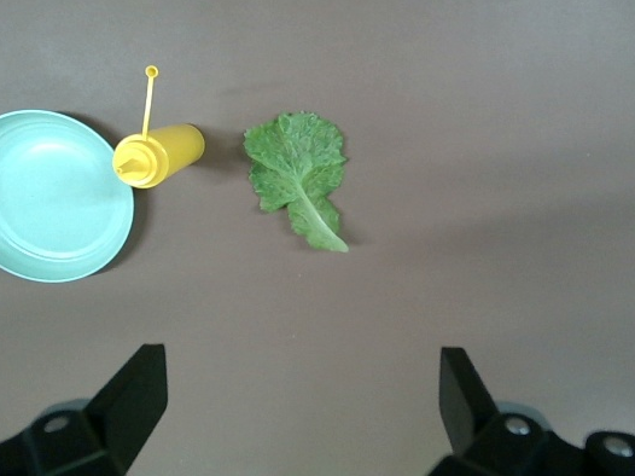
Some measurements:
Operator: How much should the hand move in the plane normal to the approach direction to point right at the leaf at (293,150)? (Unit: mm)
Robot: 37 millimeters left, 60 millimeters up.
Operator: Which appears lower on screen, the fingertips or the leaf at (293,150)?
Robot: The fingertips.
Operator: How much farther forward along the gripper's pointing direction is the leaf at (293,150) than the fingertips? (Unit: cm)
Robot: 37.8 centimeters.
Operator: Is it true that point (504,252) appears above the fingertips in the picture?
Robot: Yes.
